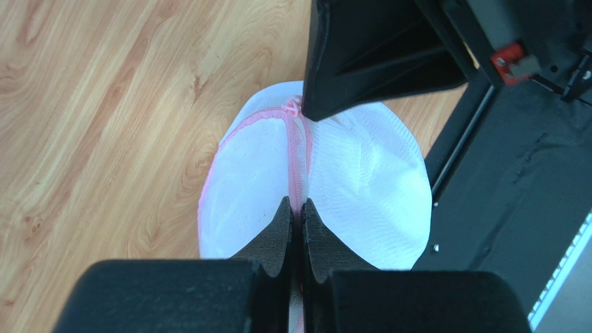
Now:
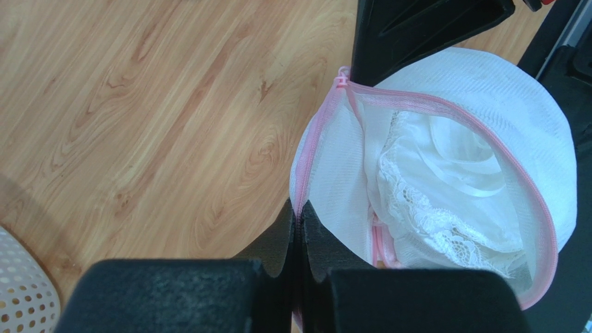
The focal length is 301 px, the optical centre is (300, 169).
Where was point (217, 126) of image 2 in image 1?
[143, 132]
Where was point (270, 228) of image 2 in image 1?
on the gripper
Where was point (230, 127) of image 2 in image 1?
[159, 134]
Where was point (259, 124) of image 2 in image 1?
[195, 130]
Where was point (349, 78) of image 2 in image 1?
moved
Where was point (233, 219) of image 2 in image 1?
[172, 241]
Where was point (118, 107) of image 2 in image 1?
[8, 107]
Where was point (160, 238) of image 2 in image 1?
[87, 266]
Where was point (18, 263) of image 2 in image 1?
out of view
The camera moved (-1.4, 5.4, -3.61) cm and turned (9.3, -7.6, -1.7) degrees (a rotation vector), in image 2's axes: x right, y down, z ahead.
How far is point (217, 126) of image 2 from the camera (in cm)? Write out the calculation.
Match in image 1: (143, 132)
Lens distortion: small
With the camera's turn undone = (143, 132) rotated by (-9.3, 7.6, 1.7) degrees = (192, 178)
Shift in y = 178 - 126 = 52 px
Pixels from centre = 178 - 169 = 9 px
Depth = (focal length * move down - pixels from centre * move ahead) / shift = (301 * 5.4 - 9 * (-3.61)) / 52 = (1625.4 - (-32.49)) / 52 = 1657.89 / 52 = 31.9 cm
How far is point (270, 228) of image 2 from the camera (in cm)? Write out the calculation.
Match in image 1: it moves with the camera, so can't triangulate
Depth ~ 10.5 cm
